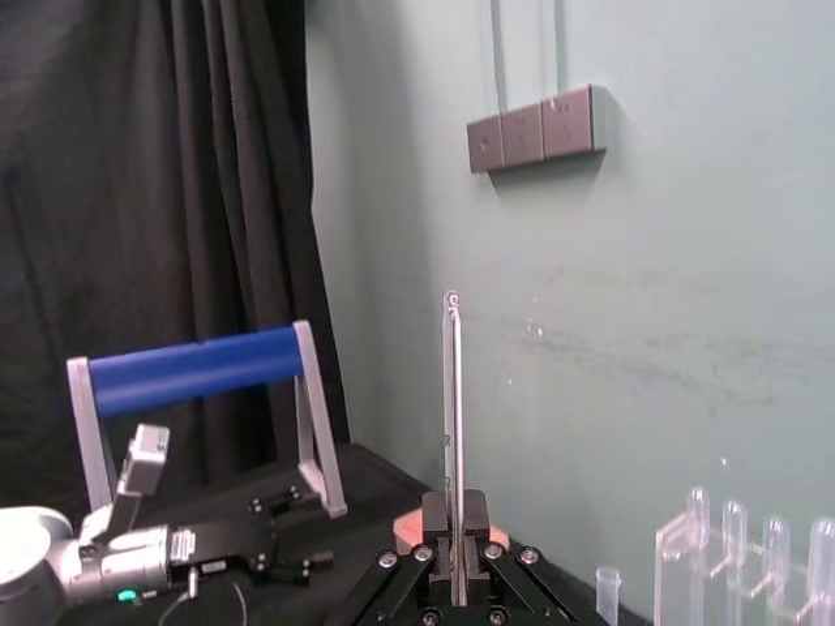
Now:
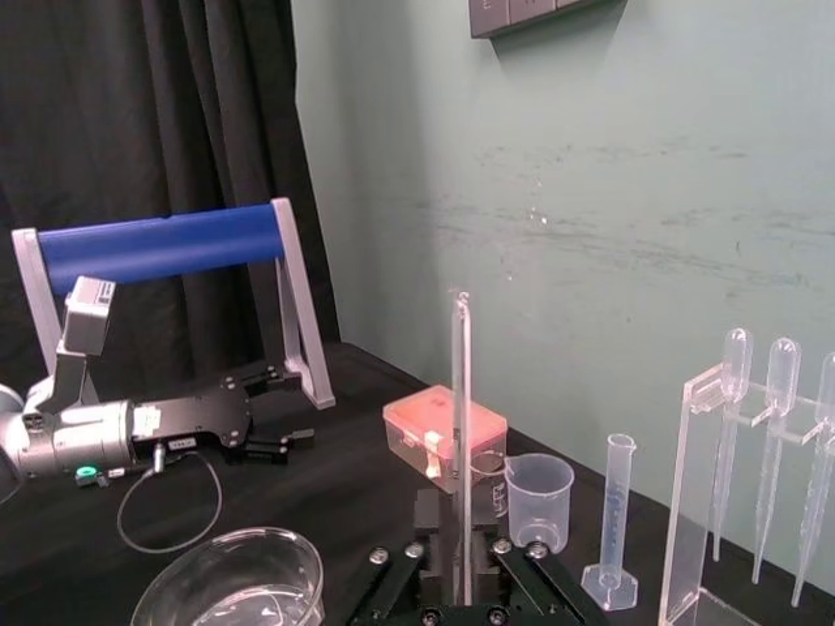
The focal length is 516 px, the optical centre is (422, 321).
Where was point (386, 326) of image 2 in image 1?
[392, 419]
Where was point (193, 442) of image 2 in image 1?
[224, 565]
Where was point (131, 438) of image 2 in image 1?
[169, 563]
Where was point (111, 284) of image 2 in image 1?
[166, 432]
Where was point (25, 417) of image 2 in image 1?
[81, 548]
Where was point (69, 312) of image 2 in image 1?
[133, 460]
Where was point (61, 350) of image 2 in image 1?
[122, 490]
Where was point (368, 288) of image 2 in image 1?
[375, 382]
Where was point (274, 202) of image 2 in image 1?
[295, 326]
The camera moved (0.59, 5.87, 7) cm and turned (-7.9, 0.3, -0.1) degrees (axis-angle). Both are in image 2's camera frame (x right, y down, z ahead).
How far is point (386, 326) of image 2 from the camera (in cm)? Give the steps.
Match in image 1: (392, 419)
Lens distortion: small
Without the rotation = (392, 419) rotated by (7.9, -0.3, 0.1) degrees = (390, 347)
Disparity in y = 347 − 326 = 21 px
Pixels from centre = 347 − 321 = 26 px
Depth = (focal length × move down − pixels from centre × move ahead) / disparity = (516 × 5.87 − 26 × 7) / 21 = (3028.92 − 182) / 21 = 2846.92 / 21 = 135.6 cm
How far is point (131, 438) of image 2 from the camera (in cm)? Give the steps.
Match in image 1: (169, 563)
Lens distortion: small
Without the rotation = (169, 563) rotated by (7.9, -0.3, 0.1) degrees = (179, 481)
Disparity in x = 179 − 131 = 48 px
Pixels from centre = 179 − 422 = -243 px
Depth = (focal length × move right − pixels from centre × move ahead) / disparity = (516 × 0.59 − (-243) × 7) / 48 = (304.44 − (-1701)) / 48 = 2005.44 / 48 = 41.8 cm
